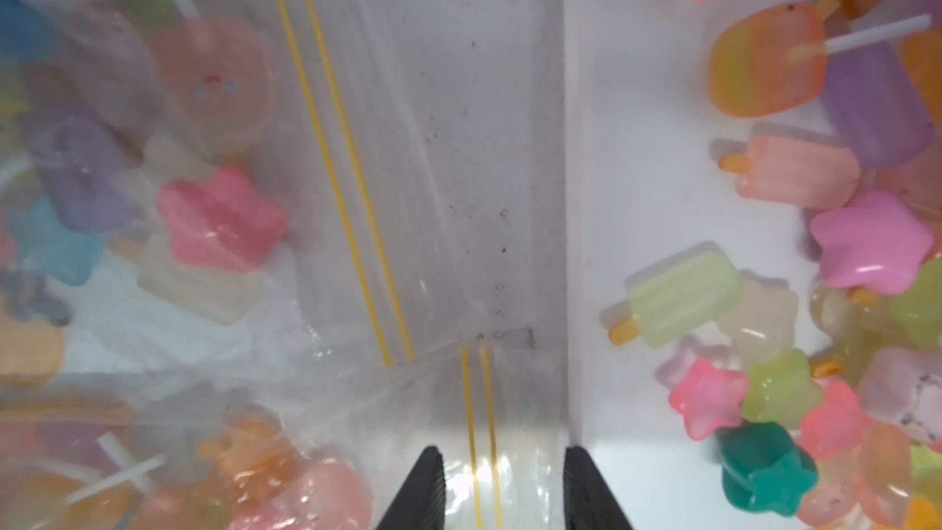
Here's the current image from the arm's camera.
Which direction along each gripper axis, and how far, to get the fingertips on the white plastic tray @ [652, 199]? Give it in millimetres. right by 35 / up by 56 / forward by 28
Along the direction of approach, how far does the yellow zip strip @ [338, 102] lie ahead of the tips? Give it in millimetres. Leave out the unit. 31
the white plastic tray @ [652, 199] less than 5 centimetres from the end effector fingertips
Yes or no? no
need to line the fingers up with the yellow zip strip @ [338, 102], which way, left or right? left
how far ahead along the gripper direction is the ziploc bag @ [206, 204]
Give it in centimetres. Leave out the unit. 1.6
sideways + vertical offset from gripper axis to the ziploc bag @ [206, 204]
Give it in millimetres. left by 66 / up by 59
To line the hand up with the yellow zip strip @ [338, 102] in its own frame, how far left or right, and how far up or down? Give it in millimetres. left by 40 / up by 77
